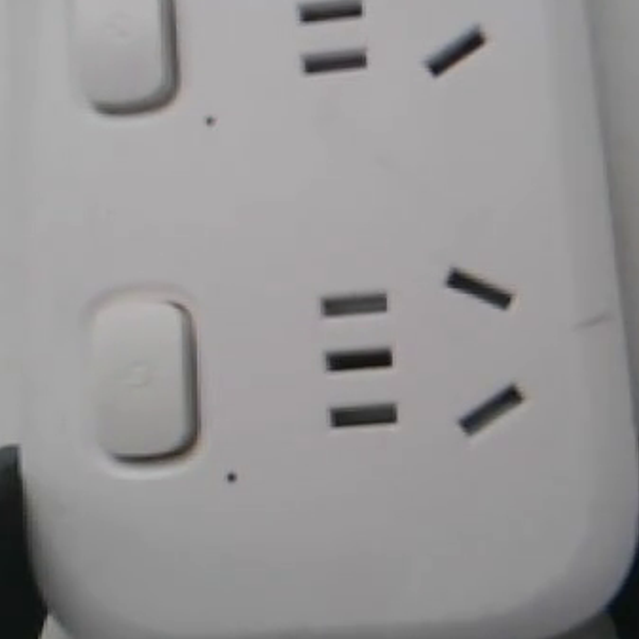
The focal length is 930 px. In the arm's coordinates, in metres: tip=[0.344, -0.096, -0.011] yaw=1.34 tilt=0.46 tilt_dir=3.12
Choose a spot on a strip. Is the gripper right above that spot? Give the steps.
Strip: at (327, 230)
Spot straight below the gripper: (335, 549)
Error right in the image ~ 0.001 m
Error up in the image ~ 0.038 m
Image right, in the arm's axes = (cos(yaw), sin(yaw)) = (cos(1.34), sin(1.34)) = (0.229, 0.973)
Image up, in the arm's axes = (-sin(yaw), cos(yaw)) = (-0.973, 0.229)
Move = error right * image right + error up * image up = 0.001 * (0.229, 0.973) + 0.038 * (-0.973, 0.229) = (-0.037, 0.010) m
Goal = tip + move = (0.344, -0.096) + (-0.037, 0.010) = (0.307, -0.086) m
Distance to move = sqrt((-0.037)**2 + 0.010**2) = 0.038 m
Lined up (within 0.02 m)? 0.038 >= 0.02, so no
